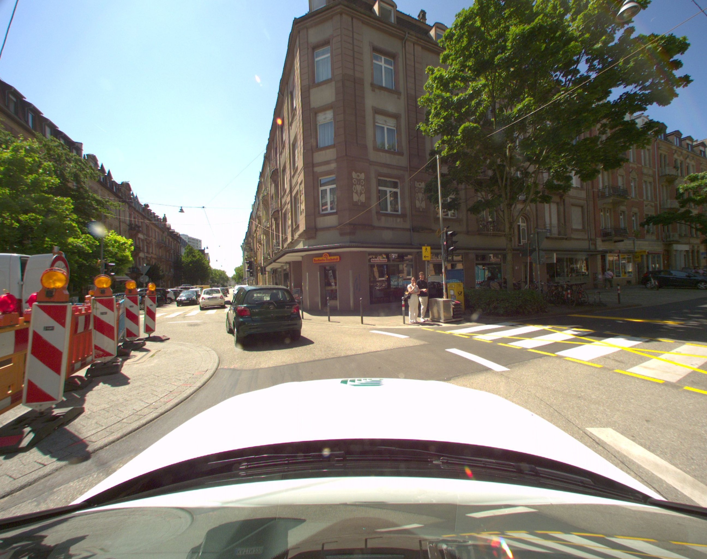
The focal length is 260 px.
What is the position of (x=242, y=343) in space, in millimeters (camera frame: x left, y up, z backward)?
(2875, -1595, -6554)

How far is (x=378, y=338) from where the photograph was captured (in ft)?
23.3

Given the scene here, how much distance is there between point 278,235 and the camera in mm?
24921

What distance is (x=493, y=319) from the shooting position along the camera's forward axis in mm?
9809

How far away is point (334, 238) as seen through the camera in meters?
14.1

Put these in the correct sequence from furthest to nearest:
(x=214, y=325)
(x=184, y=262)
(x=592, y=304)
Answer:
1. (x=184, y=262)
2. (x=592, y=304)
3. (x=214, y=325)

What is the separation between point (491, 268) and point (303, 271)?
13160 mm

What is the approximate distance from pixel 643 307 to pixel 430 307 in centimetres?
954

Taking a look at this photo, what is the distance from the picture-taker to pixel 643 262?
1061 inches

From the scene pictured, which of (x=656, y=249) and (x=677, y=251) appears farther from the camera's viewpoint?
(x=677, y=251)

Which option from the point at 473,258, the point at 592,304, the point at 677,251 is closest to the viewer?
the point at 592,304

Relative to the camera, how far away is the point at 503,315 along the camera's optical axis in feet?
33.0

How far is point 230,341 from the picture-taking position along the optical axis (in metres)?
7.24

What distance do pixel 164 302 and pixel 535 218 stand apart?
23.5 m

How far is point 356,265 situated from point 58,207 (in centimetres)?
1685

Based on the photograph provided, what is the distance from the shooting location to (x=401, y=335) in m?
7.35

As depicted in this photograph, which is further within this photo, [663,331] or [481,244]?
[481,244]

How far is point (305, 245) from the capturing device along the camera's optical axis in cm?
1535

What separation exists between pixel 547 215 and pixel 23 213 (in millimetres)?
32381

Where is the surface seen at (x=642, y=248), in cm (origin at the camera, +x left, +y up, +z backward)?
(-2906, 299, -2705)

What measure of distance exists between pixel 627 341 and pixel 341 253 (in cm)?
1089

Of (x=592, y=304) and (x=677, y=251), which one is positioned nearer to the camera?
(x=592, y=304)

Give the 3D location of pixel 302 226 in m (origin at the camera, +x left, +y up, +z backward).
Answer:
(3.20, 2.94, -15.24)
